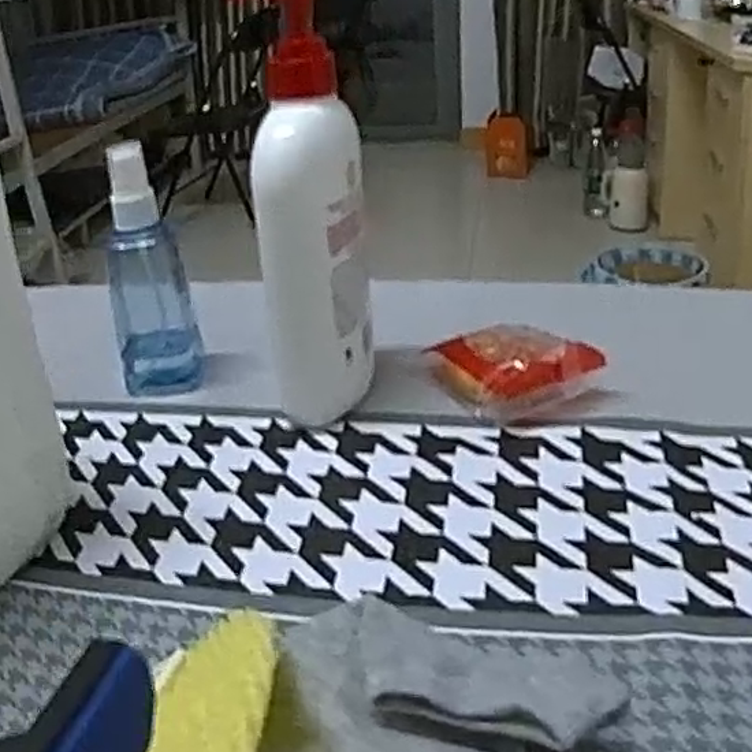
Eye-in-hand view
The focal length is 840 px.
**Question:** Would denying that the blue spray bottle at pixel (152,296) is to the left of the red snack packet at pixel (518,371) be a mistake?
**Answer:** yes

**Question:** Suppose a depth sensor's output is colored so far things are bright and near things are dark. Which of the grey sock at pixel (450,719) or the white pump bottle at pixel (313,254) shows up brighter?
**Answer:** the white pump bottle

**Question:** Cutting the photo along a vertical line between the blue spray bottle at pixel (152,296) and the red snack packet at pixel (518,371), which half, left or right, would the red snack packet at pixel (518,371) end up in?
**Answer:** right

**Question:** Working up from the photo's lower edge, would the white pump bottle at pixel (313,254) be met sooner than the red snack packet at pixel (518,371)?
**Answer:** no

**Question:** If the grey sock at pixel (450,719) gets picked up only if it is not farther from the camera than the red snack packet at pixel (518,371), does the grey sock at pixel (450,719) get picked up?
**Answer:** yes

